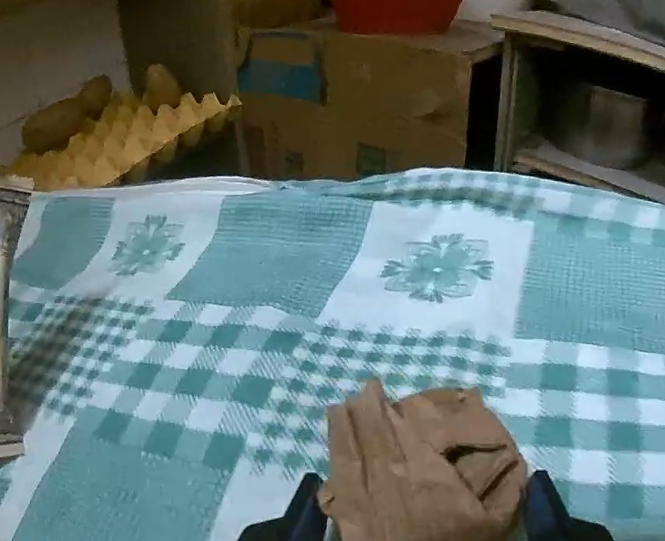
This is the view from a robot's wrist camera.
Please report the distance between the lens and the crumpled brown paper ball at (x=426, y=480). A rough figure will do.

9 cm

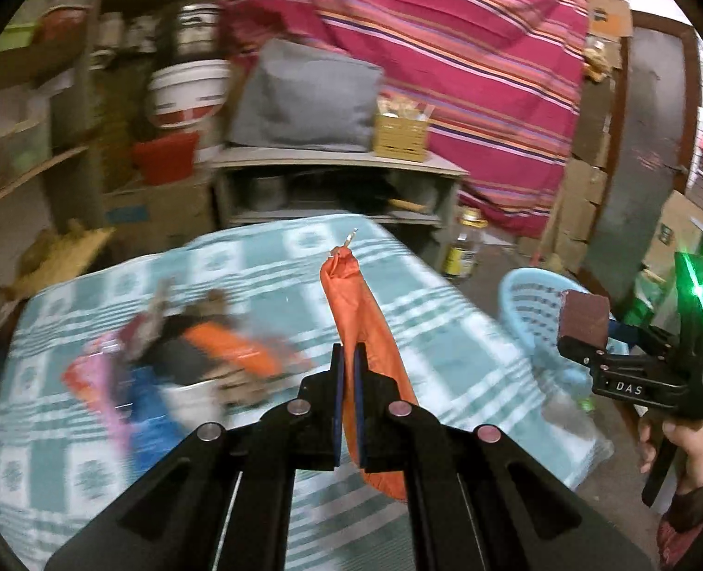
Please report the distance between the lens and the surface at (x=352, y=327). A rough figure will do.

13 cm

